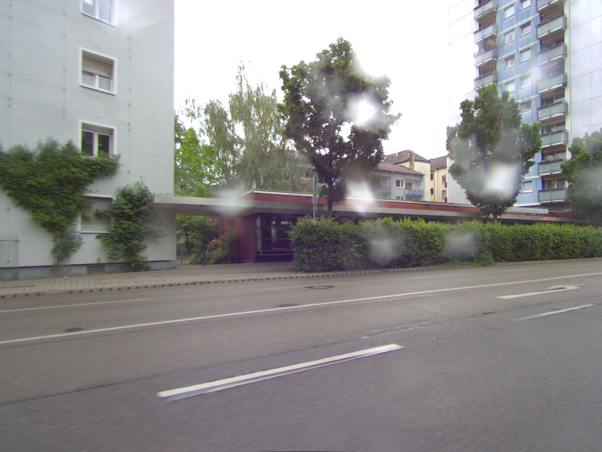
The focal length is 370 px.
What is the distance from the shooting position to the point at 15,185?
42.8ft

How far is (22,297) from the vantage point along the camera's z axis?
378 inches

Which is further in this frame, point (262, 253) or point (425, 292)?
point (262, 253)

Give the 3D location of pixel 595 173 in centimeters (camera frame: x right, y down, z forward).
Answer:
(2564, -443, 3207)

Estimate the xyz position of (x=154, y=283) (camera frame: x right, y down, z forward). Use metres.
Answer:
(-4.69, 1.77, 11.92)

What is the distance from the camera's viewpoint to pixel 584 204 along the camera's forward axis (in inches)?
1206

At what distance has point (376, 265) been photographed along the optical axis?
17.5 meters

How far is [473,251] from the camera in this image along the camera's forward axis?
69.4ft

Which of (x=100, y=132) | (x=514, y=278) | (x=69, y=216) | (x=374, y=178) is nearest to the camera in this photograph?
(x=514, y=278)

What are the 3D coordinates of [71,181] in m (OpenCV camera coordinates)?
(-8.76, -1.63, 14.25)

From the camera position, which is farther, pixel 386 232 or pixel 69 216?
pixel 386 232

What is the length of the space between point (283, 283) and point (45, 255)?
910cm

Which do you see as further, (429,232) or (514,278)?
(429,232)

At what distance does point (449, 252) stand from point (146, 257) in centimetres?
1572

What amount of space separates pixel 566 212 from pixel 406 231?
27520mm

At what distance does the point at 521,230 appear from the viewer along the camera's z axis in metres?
23.6

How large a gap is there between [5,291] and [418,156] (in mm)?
69906

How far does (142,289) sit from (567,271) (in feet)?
49.1

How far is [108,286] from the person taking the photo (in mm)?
11188

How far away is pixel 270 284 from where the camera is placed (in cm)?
1104

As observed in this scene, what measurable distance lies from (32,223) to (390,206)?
17023mm

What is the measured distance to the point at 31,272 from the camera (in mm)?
13459

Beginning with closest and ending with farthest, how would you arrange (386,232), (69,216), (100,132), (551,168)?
(69,216) → (100,132) → (386,232) → (551,168)
